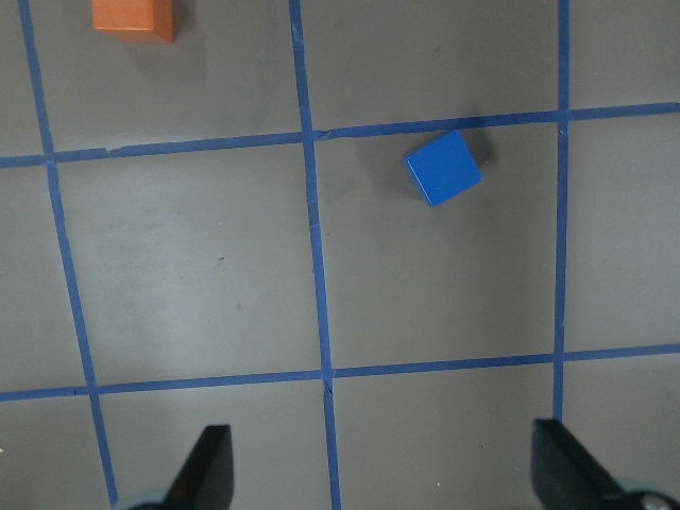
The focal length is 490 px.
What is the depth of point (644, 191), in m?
0.47
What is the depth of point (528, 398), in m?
0.52
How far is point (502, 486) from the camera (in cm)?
53.9
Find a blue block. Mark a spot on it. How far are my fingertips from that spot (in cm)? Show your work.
Where the fingertips would meet: pixel (378, 432), depth ≈ 16.0 cm
Blue block: pixel (442, 167), depth ≈ 41.9 cm
Ahead = object depth - fingertip depth = 41.9 - 16.0 = 25.9 cm
Right of the fingertips ≈ 7.3 cm
Down from the fingertips ≈ -13.2 cm
Total distance = √(ahead² + right² + down²) = √(25.9² + 7.3² + (-13.2)²) = 30.0 cm
